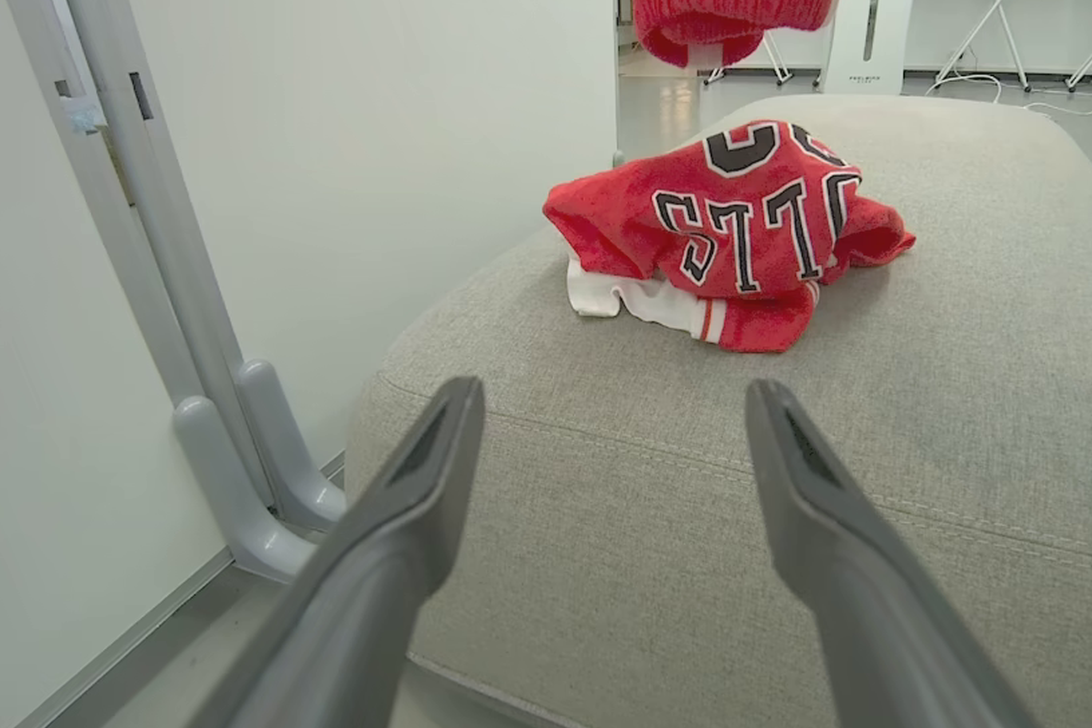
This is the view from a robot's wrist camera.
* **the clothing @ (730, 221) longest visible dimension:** 19.3 cm
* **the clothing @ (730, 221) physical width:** 11.8 cm
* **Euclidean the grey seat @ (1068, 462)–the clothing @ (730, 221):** 19.0 cm
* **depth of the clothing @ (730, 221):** 34.6 cm
